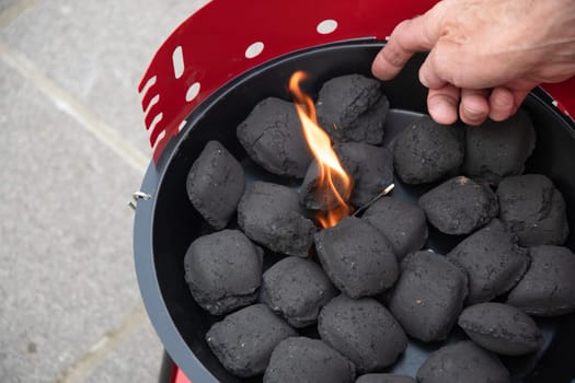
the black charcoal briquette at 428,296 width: 1.8 inches
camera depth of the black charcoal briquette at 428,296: 24.8 inches
